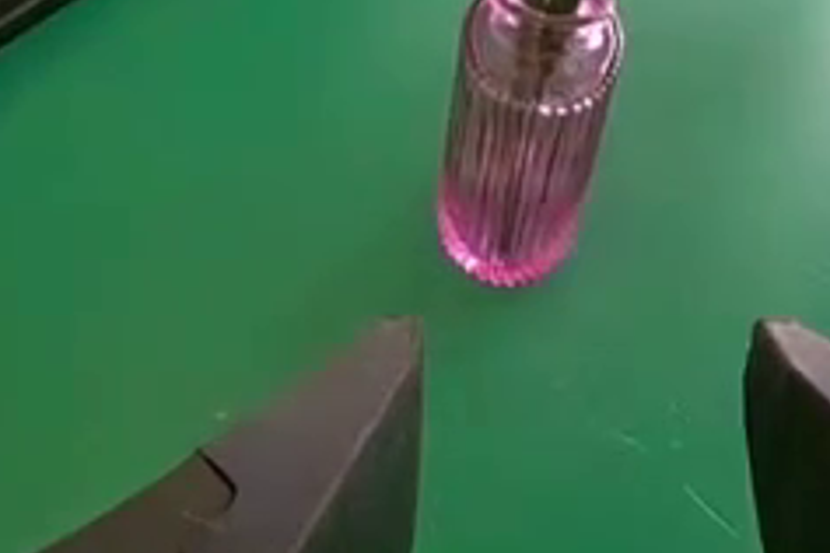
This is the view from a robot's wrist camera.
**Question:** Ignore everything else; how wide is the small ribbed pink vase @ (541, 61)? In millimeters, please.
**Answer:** 40 millimeters

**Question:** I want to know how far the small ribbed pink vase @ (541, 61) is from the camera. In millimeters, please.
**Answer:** 292 millimeters

